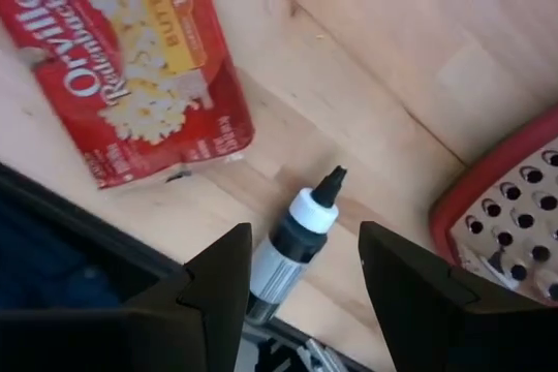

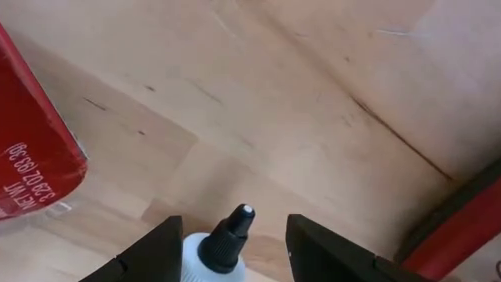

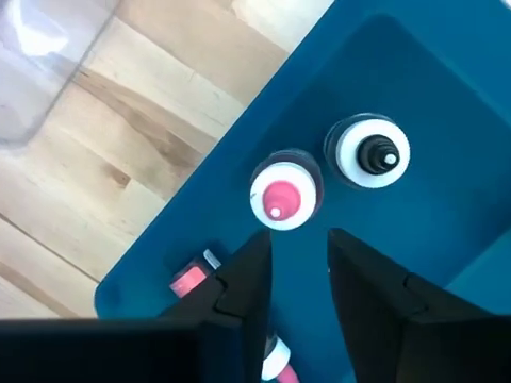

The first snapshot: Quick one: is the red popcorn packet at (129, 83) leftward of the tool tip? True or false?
True.
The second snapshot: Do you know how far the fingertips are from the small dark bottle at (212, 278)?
1.9cm.
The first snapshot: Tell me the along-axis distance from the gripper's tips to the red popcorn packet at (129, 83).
8.3cm.
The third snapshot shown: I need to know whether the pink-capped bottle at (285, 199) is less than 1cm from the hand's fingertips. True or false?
False.
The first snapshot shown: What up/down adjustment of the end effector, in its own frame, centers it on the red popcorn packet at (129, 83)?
4.3cm up.
